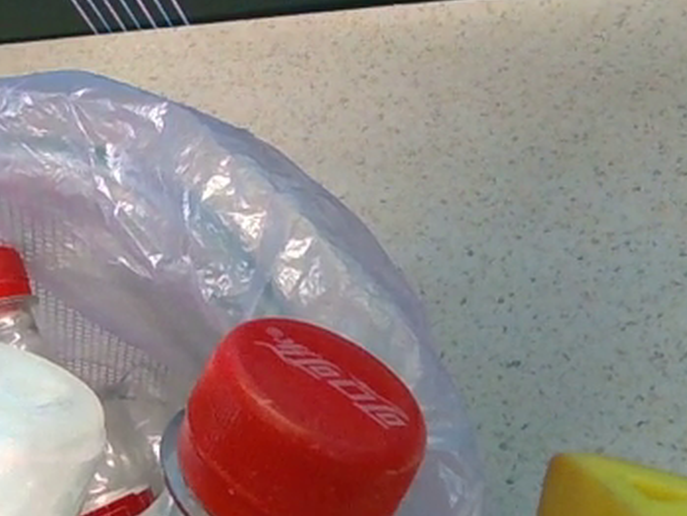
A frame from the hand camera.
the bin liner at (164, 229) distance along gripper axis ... 3.0 in
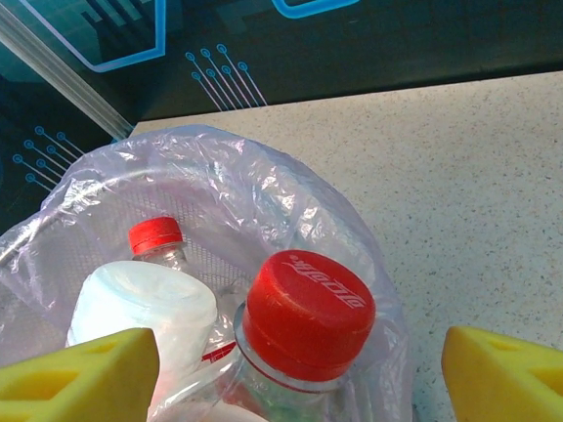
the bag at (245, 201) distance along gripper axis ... 2.8 in
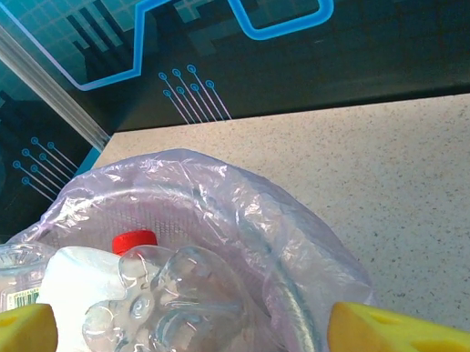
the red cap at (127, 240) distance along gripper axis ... 4.8 in
